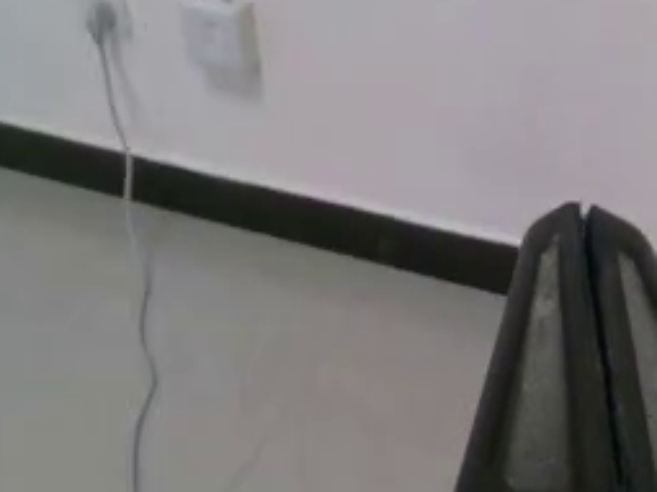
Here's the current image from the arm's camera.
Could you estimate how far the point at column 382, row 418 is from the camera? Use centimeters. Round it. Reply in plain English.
The point at column 382, row 418 sits 92 cm from the camera.
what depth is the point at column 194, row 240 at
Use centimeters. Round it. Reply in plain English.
The camera sees the point at column 194, row 240 at a depth of 115 cm.
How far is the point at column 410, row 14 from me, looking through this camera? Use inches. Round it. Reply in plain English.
The depth of the point at column 410, row 14 is 35 in.
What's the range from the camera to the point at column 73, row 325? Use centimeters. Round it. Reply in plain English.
The camera sees the point at column 73, row 325 at a depth of 108 cm.
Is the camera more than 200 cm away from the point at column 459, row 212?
No
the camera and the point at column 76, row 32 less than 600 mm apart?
No
